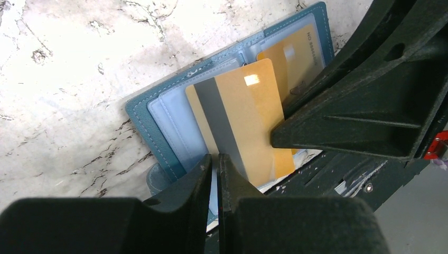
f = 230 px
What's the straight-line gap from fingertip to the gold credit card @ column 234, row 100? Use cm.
4.0 centimeters
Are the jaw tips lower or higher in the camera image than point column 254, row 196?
higher
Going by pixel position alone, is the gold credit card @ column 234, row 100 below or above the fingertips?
above
